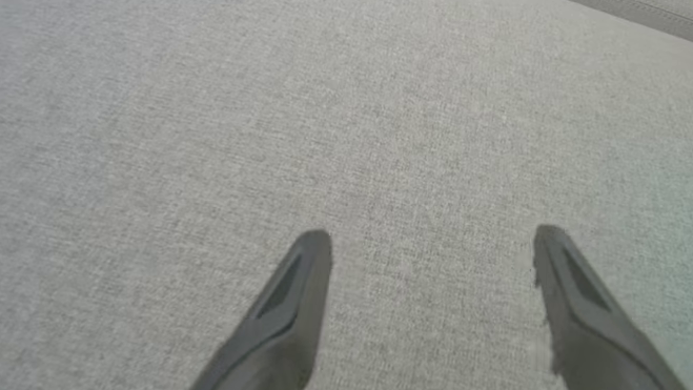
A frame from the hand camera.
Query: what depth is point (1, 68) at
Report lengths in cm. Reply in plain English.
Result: Along the camera's viewing axis, point (1, 68) is 22.3 cm out.
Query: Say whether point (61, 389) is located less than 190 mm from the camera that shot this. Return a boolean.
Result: true
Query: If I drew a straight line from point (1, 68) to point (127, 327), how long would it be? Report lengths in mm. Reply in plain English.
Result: Straight-line distance, point (1, 68) to point (127, 327): 133 mm.
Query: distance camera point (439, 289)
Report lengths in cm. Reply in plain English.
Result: The distance from the camera to point (439, 289) is 17.2 cm.
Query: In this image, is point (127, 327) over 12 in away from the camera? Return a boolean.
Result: false
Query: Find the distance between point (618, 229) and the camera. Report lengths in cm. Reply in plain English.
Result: From where the picture was taken, point (618, 229) is about 19.7 cm away.
